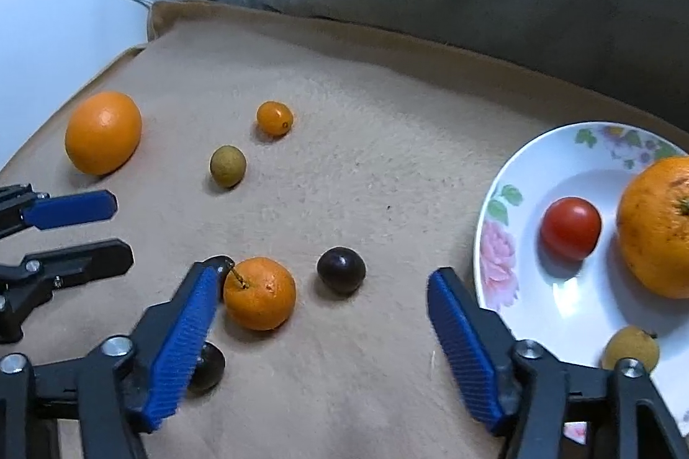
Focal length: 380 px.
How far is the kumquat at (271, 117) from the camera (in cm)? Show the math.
Actual size ≈ 2.8 cm
Edges: (257, 110), (291, 127)
Size in the image = √((291 - 257)² + (127 - 110)²) = 38 px
Distance from the camera = focal length × actual size / size in the image = 380 × 2.8 / 38 = 28.0 cm
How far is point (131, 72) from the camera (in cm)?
39.7
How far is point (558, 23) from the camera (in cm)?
18.9
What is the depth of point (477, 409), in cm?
6.6
